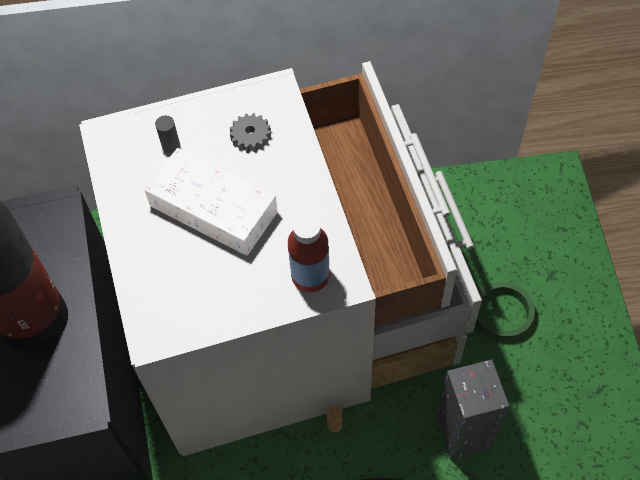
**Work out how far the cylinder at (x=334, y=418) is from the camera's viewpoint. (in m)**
1.41

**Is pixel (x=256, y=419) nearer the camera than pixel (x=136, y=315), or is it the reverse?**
pixel (x=136, y=315)

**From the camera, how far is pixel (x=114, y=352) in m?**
1.32

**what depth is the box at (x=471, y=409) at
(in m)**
1.27

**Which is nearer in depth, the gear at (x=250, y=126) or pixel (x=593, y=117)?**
gear at (x=250, y=126)

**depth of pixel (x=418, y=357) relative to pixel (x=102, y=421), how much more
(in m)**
0.25

